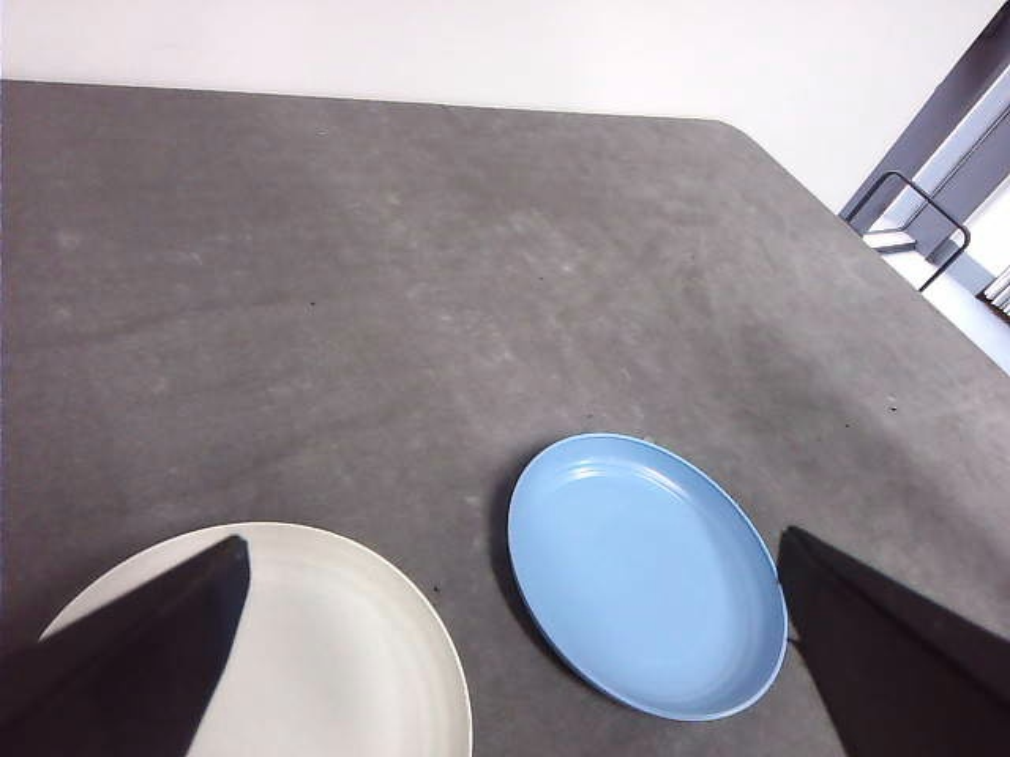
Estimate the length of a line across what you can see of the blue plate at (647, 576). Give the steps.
Actual size ~ 19.6 cm
Edge pixels: (531, 462), (762, 693)
Apparent size = sqrt((762 - 531)**2 + (693 - 462)**2) = 327 px
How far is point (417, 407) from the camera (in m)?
0.511
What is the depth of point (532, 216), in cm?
74.3
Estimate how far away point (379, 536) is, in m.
0.433
